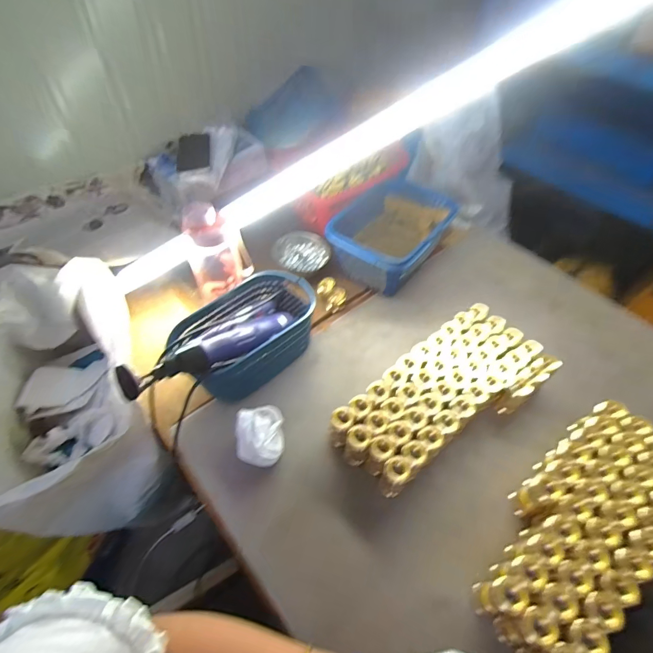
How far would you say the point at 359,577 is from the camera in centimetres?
44.3

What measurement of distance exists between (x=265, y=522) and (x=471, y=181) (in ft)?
3.413

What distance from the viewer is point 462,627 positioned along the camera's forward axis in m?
0.419

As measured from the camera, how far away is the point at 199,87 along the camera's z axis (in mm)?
759

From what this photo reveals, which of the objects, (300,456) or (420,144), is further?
(420,144)

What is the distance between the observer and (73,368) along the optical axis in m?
0.713

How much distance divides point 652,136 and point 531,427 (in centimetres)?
97.8

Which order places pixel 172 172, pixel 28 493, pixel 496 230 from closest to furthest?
pixel 28 493
pixel 172 172
pixel 496 230

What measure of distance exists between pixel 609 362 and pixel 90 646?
0.776 meters

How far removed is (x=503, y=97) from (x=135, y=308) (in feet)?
3.813

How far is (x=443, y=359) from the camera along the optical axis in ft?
1.872

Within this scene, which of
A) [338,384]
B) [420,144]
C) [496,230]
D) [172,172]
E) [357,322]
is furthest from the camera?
[496,230]

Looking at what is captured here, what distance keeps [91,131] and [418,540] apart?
0.862 meters

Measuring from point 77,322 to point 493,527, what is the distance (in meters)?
0.760

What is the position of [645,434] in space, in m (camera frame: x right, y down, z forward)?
(0.412, 0.139, 0.483)

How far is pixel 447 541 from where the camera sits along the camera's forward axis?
18.87 inches

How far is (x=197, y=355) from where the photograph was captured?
1.700 ft

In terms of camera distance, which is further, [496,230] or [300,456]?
[496,230]

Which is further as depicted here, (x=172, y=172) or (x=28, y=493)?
(x=172, y=172)

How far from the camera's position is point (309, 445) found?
53.5cm

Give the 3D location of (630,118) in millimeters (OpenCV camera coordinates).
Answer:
(823, -565, 1014)

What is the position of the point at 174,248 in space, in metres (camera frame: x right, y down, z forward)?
(-0.285, -0.147, 0.701)

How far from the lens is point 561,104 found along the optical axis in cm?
107.6
